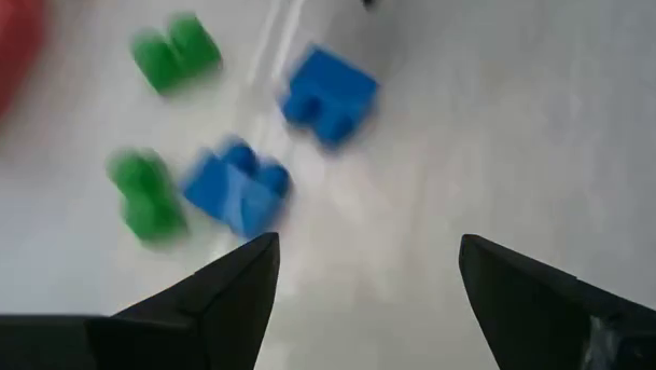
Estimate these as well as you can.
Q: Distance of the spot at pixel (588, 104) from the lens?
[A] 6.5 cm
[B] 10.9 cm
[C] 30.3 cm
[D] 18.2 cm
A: C
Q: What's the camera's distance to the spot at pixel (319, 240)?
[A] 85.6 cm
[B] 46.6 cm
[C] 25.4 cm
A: C
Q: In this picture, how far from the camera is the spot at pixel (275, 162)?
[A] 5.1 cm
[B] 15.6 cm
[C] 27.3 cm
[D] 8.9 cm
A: C
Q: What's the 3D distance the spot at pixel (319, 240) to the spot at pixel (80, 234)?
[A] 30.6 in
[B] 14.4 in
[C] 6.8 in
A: C
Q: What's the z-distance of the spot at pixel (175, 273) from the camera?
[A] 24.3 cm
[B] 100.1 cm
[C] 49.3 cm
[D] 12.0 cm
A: A
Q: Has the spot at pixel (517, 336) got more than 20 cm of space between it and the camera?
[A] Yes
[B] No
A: B
